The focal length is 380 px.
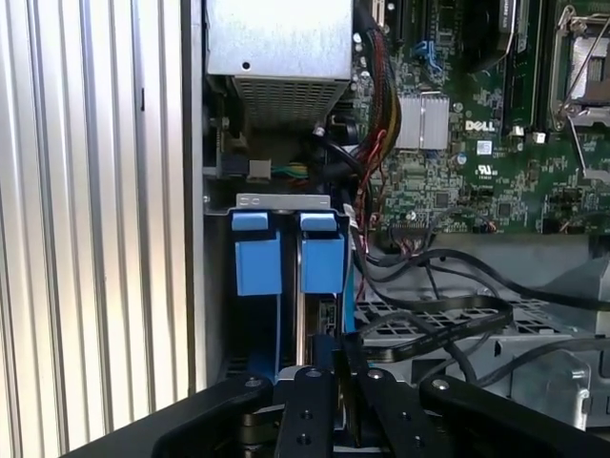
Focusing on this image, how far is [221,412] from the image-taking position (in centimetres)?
9.1

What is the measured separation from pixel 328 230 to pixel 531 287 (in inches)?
10.81

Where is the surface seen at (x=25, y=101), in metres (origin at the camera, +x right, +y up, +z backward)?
(-0.218, 0.103, -0.291)

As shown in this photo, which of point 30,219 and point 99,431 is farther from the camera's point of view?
point 99,431

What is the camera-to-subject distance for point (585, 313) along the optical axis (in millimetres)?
271

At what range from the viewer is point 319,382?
3.98 inches

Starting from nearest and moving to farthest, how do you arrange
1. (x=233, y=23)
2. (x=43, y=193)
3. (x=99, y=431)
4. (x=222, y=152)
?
(x=233, y=23)
(x=222, y=152)
(x=43, y=193)
(x=99, y=431)

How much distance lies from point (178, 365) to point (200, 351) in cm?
17.8

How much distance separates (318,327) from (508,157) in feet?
0.815

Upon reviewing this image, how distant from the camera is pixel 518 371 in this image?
0.838 ft

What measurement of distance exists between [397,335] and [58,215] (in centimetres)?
28.0

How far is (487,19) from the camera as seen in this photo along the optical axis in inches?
10.19

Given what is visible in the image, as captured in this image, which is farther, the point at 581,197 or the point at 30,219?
the point at 581,197

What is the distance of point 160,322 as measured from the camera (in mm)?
321

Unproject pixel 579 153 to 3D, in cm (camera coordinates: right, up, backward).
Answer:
(23.4, 6.9, -31.8)

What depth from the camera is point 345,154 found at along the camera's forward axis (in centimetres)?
25.4

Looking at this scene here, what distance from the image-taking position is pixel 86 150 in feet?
0.985

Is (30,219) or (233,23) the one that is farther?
(30,219)

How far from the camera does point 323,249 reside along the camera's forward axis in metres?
0.184

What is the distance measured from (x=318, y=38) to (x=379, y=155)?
4.44 inches

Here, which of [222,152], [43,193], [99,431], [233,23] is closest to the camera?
[233,23]

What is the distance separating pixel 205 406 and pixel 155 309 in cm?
25.2

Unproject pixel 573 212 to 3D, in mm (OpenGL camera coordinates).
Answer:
(246, 20, -341)
